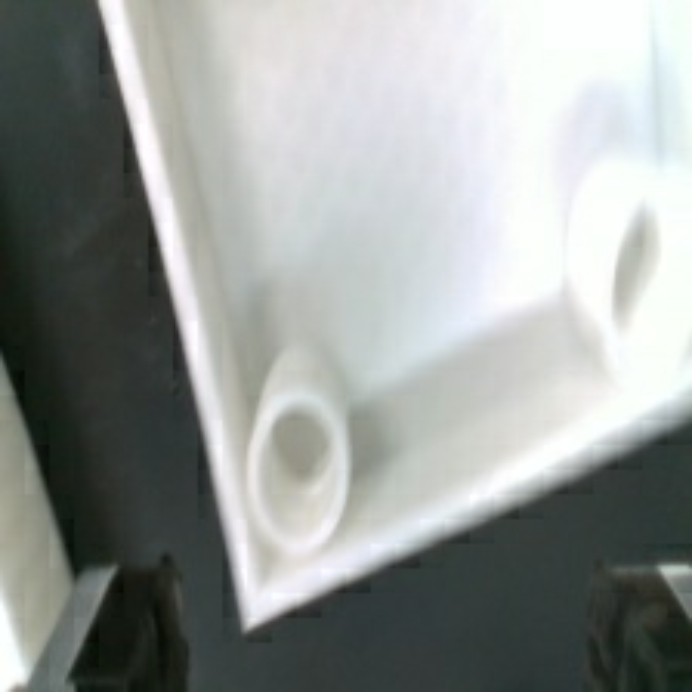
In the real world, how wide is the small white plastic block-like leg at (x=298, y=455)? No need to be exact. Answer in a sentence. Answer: To fit around the small white plastic block-like leg at (x=298, y=455), the fingers should spread 3 cm.
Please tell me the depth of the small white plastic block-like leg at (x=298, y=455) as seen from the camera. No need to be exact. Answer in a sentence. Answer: The camera sees the small white plastic block-like leg at (x=298, y=455) at a depth of 18 cm.
